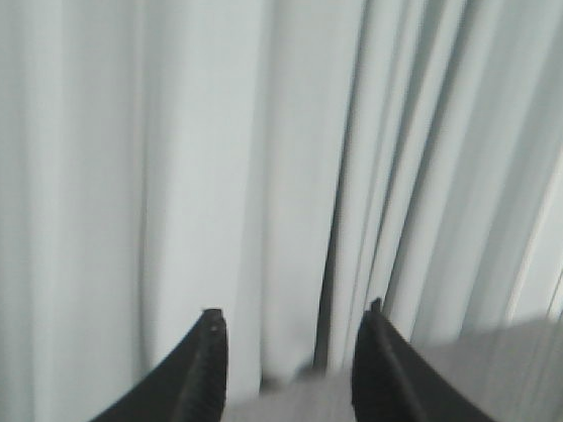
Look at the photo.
Tell me how far into the scene point <33, 156> sits, measured from the camera. Use inches.
15.7in

distance camera point <421, 104>
Use inches.
23.4in

Pick the farther one: point <490, 299> or point <331, 237>.
Point <490, 299>

What's the distance to point <96, 121> from the camera position in inches?
16.3in

